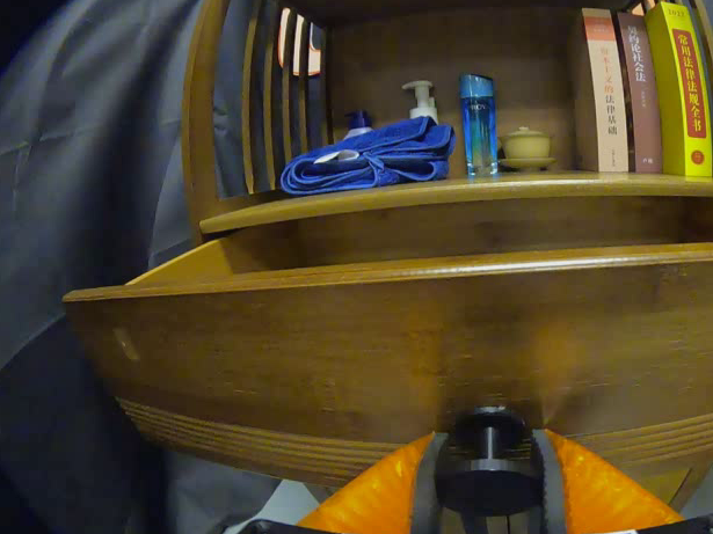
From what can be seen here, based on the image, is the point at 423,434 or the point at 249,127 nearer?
the point at 423,434

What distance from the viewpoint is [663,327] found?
10.1 cm

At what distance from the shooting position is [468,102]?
0.52 m

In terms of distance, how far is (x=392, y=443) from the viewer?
0.16 meters

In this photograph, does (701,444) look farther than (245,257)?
No

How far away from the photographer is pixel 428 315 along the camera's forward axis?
0.418 feet

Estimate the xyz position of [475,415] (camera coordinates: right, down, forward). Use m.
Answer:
(0.043, 0.066, 0.132)

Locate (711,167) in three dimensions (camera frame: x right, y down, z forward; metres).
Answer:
(0.387, -0.148, 0.278)

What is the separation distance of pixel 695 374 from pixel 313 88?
0.69 meters

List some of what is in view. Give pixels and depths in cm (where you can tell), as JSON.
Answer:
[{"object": "folded blue towel", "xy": [366, 158], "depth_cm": 39.0}, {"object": "wooden countertop", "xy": [486, 188], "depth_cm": 26.6}, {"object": "blue glass bottle", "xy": [479, 122]}, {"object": "small lidded cup", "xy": [525, 146], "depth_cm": 48.6}, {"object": "round black drawer knob", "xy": [488, 460]}, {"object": "white pump bottle", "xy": [422, 100], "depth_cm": 56.9}]

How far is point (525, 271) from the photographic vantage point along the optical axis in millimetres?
112

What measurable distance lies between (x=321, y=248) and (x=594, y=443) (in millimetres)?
413

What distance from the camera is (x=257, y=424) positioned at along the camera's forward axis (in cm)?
18.1

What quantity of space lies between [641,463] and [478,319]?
0.12 m

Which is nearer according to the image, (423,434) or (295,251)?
(423,434)

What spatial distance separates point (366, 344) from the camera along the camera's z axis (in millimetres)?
139

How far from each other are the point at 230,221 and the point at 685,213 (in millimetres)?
497

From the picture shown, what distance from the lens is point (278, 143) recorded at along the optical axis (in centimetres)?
51.1
